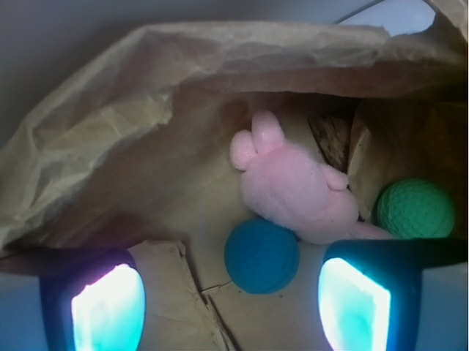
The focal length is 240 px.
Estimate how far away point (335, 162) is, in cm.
13.2
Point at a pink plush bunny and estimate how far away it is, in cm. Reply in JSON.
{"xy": [293, 187], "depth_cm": 10.4}
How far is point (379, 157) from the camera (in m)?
0.137
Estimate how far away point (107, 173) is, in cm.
12.2
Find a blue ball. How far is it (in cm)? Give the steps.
Pixel: (261, 257)
Edge pixels: (224, 256), (299, 256)
Apparent span = 299 − 224 = 75 px
Real span ≈ 3.7 cm
Distance from the camera = focal length × real span ÷ apparent span = 240 × 3.7 ÷ 75 = 11.8 cm
